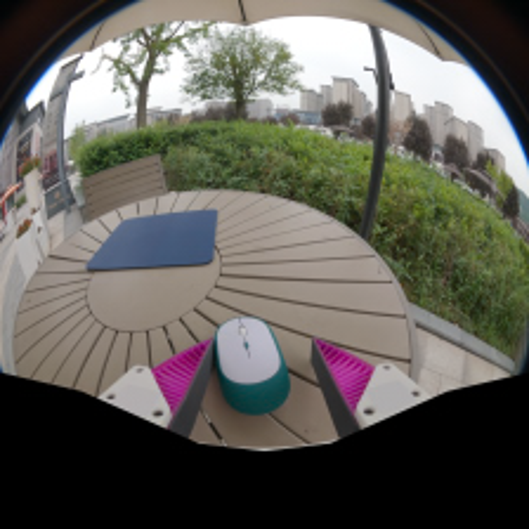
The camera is 7.4 inches above the table.
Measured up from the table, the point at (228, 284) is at 0.0 inches.
